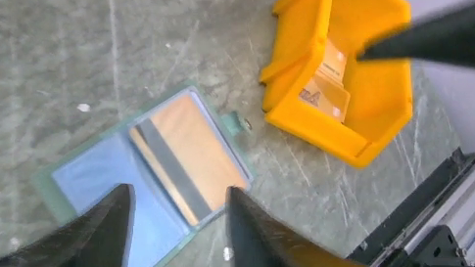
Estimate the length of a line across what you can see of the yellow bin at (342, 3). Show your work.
True span: about 17.2 cm
Edge pixels: (274, 9), (408, 120)
Span in pixels = sqrt((408 - 274)^2 + (120 - 9)^2) = 174 px
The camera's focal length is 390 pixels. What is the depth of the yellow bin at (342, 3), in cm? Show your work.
Distance from the camera = focal length * true span / span in pixels = 390 * 17.2 / 174 = 38.6 cm
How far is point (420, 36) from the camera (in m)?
0.147
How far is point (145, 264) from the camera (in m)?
0.268
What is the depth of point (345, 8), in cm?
40.7
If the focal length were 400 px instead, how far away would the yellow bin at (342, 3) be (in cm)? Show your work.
Distance from the camera = focal length * true span / span in pixels = 400 * 17.2 / 174 = 39.5 cm
